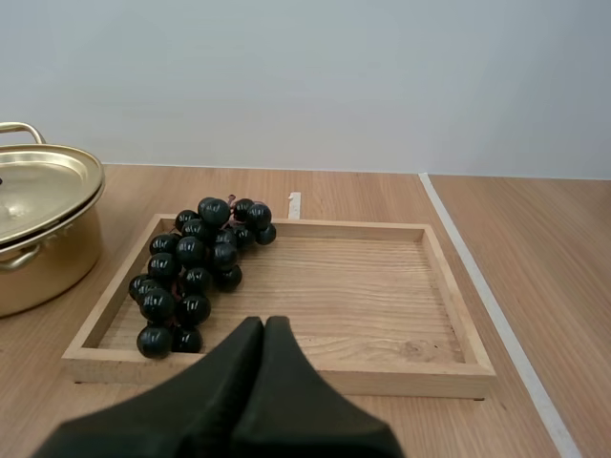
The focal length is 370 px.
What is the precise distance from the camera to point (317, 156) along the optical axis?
0.474 metres

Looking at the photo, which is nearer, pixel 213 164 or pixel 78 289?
pixel 78 289

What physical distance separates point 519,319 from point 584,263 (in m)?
0.116

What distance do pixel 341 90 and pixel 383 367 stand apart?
0.317 metres

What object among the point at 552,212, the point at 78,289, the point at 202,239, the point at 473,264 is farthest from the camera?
the point at 552,212

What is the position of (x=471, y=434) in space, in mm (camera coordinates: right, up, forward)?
(94, -118, 214)

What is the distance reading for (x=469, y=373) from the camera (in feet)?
0.723

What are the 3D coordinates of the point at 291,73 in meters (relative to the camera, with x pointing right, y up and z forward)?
(-0.020, 0.179, 0.414)

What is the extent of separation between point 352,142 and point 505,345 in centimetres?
29.0

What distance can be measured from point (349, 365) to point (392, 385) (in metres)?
0.030

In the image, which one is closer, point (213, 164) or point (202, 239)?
point (202, 239)

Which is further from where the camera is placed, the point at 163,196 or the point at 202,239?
the point at 163,196

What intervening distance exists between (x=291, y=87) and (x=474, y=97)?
0.212 meters

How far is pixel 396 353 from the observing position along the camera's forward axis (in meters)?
0.249

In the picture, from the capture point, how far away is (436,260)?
30.9 cm

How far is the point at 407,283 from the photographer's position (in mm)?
305

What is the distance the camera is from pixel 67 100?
43.6 cm

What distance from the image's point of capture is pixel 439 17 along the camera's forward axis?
1.239 feet

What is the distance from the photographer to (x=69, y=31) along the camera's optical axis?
39.1 centimetres

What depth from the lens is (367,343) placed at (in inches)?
10.05

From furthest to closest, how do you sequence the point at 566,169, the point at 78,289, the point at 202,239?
the point at 566,169 > the point at 78,289 > the point at 202,239

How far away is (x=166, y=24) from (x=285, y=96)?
0.144 m

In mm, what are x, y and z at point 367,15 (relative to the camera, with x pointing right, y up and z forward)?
(59, 223, 377)
